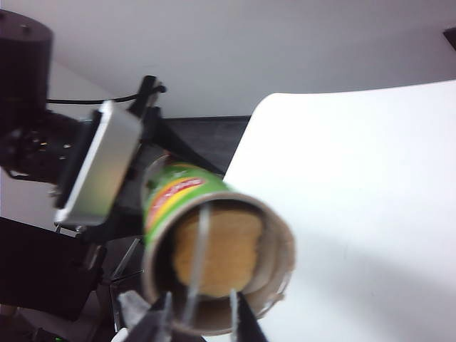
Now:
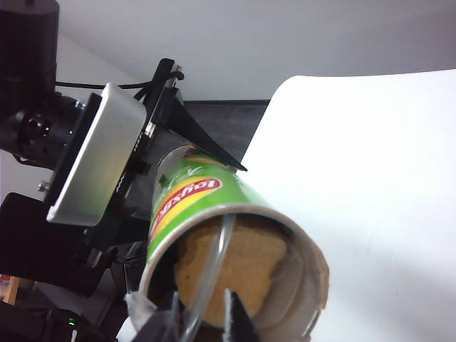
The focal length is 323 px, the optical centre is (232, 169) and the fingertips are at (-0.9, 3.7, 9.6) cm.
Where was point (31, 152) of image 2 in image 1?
[27, 166]
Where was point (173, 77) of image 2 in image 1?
[156, 92]
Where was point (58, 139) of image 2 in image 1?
[53, 152]
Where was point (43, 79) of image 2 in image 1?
[37, 98]
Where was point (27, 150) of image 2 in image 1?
[23, 165]
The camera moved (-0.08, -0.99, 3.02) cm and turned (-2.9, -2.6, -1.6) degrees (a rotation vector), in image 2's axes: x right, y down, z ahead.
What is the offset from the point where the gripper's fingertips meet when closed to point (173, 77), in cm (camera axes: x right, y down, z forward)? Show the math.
Same point in image 1: (156, 92)
Lens distortion: small
Without the rotation = (156, 92) rotated by (2.9, 2.6, 1.6) degrees = (173, 73)
Disparity in y = 73 − 77 = -4 px, too small to triangulate
Depth by eye ≈ 25.2 cm
Right of the camera = (x − centre x) × depth / focal length = (173 − 232) × 25.2 / 323 = -4.6 cm
Down from the camera = (y − centre y) × depth / focal length = (77 − 169) × 25.2 / 323 = -7.2 cm
From the fingertips = (right, down, depth) − fingertips = (-4.6, -7.2, 25.2) − (-0.9, 3.7, 9.6) = (-3.7, -10.9, 15.6) cm
If I closed now, would that point be between the fingertips? no
